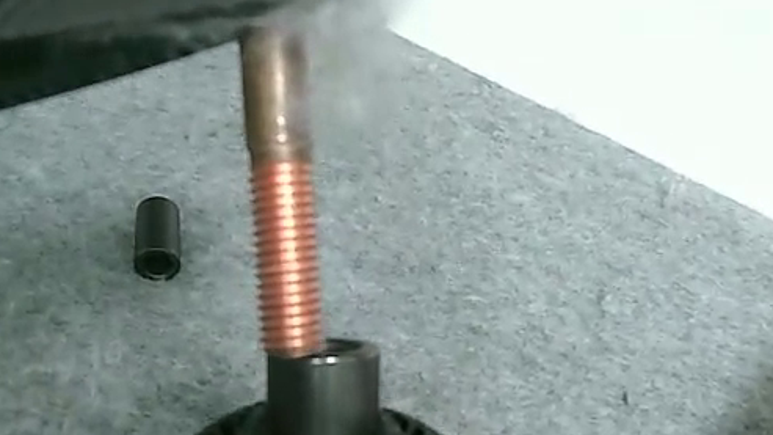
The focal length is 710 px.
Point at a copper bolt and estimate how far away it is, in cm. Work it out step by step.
Location: (275, 90)
Opposite edges: (271, 28), (292, 356)
Span in the image = √((292 − 271)² + (356 − 28)²) = 329 px
True span ≈ 5.1 cm
Distance = focal length × true span ÷ span in the image = 710 × 5.1 ÷ 329 = 11.0 cm
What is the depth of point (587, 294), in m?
0.325
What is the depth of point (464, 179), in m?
0.379
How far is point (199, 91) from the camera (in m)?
0.393
